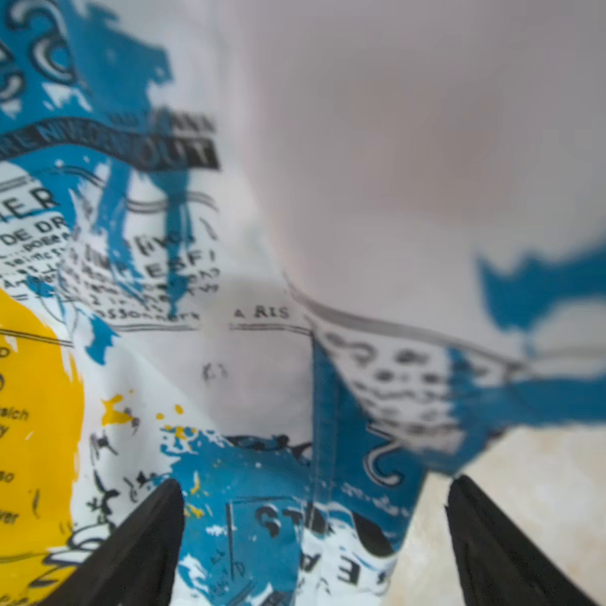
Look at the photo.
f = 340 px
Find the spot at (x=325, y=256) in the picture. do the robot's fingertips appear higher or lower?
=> Lower
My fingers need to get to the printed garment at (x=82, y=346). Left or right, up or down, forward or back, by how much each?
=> Left by 3.2 inches, up by 0.8 inches and forward by 1.6 inches
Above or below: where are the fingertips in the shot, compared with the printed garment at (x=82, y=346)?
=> Below
